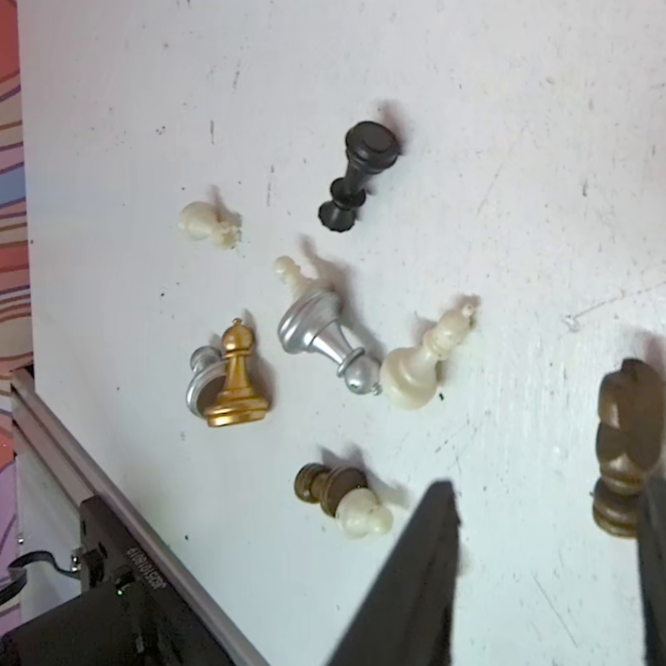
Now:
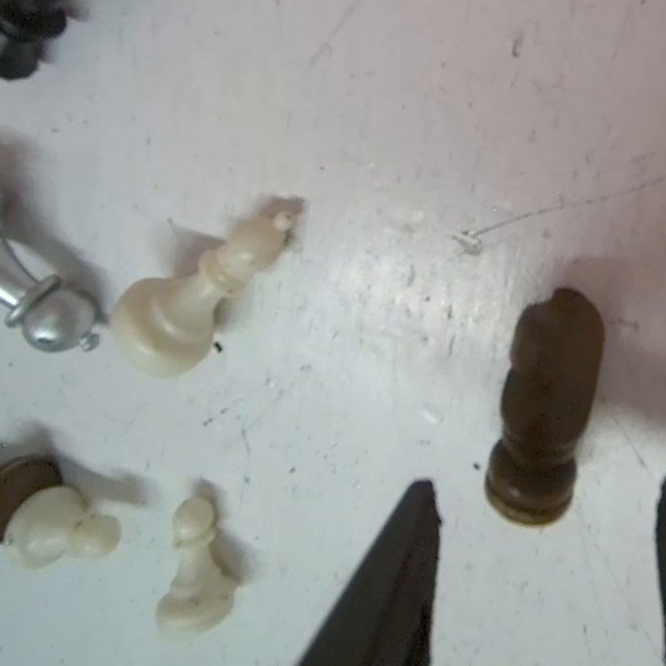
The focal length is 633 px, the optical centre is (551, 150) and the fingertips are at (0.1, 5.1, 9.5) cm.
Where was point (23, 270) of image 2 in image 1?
[346, 343]
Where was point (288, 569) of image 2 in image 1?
[486, 567]
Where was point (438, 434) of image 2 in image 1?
[565, 466]
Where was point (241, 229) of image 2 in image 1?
[445, 316]
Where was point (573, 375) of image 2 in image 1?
[644, 424]
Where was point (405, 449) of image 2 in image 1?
[547, 477]
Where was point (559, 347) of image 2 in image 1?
[631, 402]
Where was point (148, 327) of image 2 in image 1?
[397, 377]
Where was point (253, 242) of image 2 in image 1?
[451, 324]
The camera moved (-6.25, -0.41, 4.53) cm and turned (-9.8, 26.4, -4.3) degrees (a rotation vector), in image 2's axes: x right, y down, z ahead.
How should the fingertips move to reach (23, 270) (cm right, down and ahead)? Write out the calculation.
Match in image 1: (346, 343)
Lens distortion: small
Corrected for the turn = (346, 343) rotated by (9.8, -26.4, 4.3) degrees = (-64, 237)
Parallax in x = -64 - 23 = -87 px
Pixels from centre = -64 - 551 = -615 px
Depth = (focal length * move right - pixels from centre * move ahead) / parallax = (633 * (-6.25) - (-615) * 4.53) / (-87) = (-3956.25 - (-2785.95)) / (-87) = -1170.3 / (-87) = 13.5 cm
Right of the camera = (x - centre x) * depth / focal length = (23 - 551) * 13.5 / 633 = -11.3 cm
Down from the camera = (y - centre y) * depth / focal length = (270 - 150) * 13.5 / 633 = 2.6 cm
Offset = (right, down, depth) - fingertips = (-11.3, 2.6, 13.5) - (0.1, 5.1, 9.5) = (-11.4, -2.5, 4.0) cm
Between the fingers? no
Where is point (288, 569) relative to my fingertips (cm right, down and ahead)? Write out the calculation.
Match in image 1: (486, 567)
Lens distortion: small
Corrected for the turn = (486, 567) rotated by (9.8, -26.4, 4.3) degrees = (144, 464)
Parallax in x = 144 - 288 = -144 px
Pixels from centre = 144 - 551 = -407 px
Depth = (focal length * move right - pixels from centre * move ahead) / parallax = (633 * (-6.25) - (-407) * 4.53) / (-144) = (-3956.25 - (-1843.71)) / (-144) = -2112.54 / (-144) = 14.7 cm
Right of the camera ~ -6.1 cm
Down from the camera ~ 9.1 cm
Offset = (right, down, depth) - fingertips = (-6.1, 9.1, 14.7) - (0.1, 5.1, 9.5) = (-6.2, 4.0, 5.2) cm
Between the fingers? no
